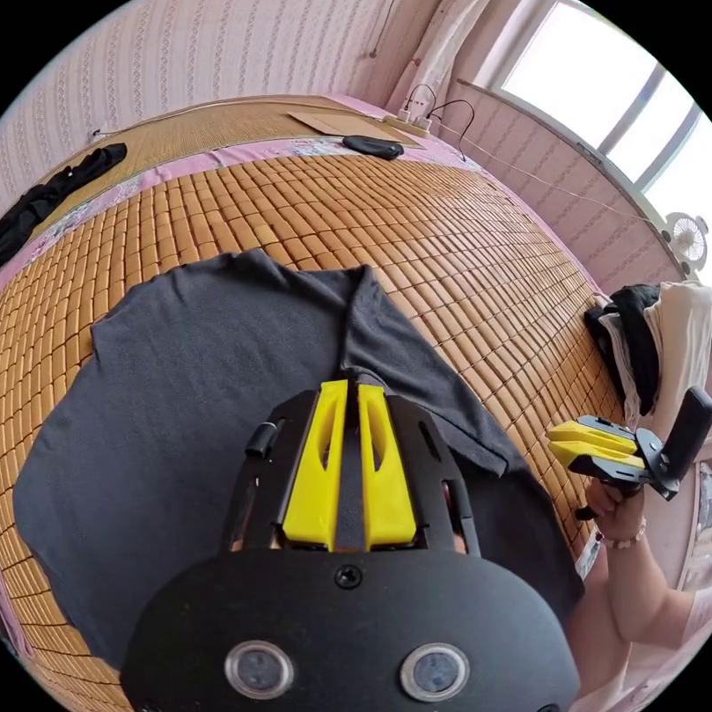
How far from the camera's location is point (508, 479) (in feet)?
0.597

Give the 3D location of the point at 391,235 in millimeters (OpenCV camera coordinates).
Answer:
(46, -161, 307)

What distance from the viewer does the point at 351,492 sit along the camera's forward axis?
15.4cm

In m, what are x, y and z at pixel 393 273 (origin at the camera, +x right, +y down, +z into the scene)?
(0.042, -0.094, 0.271)

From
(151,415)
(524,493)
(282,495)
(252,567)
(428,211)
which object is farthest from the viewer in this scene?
(428,211)

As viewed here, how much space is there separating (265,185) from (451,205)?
34.0 cm

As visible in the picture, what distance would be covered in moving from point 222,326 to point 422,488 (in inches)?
7.55

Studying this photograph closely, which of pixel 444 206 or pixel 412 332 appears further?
pixel 444 206

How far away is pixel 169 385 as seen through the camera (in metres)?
0.156

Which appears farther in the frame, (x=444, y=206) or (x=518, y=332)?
(x=444, y=206)

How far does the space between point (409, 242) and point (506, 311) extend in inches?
6.31

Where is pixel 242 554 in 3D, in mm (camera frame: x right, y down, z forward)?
(-28, 47, 43)

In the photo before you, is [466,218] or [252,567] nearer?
[252,567]

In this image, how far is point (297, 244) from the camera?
0.849 ft

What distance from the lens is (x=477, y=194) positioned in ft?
1.709

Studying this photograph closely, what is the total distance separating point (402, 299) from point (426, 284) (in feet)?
0.151

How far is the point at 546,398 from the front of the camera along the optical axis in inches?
9.81

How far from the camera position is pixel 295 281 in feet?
0.745

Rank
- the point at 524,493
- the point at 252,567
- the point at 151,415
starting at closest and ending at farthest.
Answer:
the point at 252,567, the point at 151,415, the point at 524,493

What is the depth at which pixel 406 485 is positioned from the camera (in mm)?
70

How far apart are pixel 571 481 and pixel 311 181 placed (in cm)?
55.4

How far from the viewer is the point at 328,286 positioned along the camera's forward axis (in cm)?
23.4

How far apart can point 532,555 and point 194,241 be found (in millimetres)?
483
